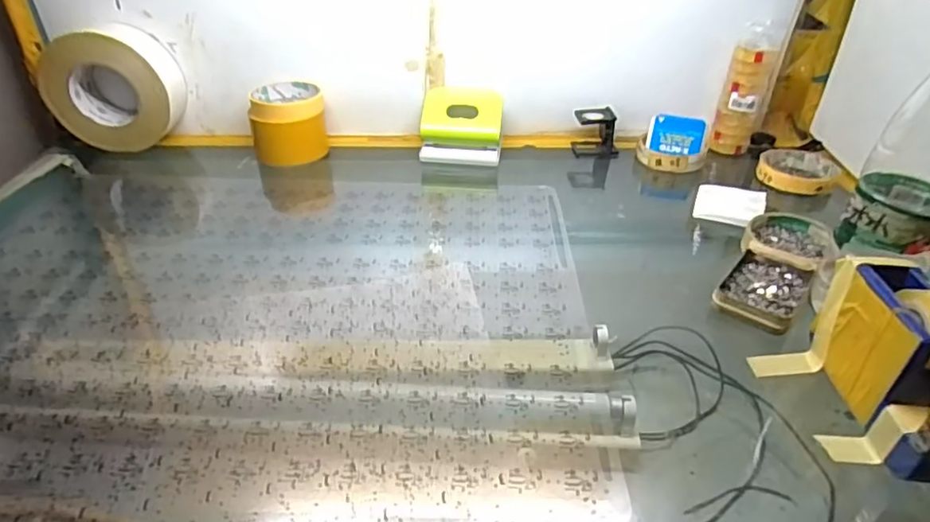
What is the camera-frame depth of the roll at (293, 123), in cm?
71.1
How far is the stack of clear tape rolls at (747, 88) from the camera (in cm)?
72.3
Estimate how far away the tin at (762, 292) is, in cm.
49.0
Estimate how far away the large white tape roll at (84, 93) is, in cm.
69.6
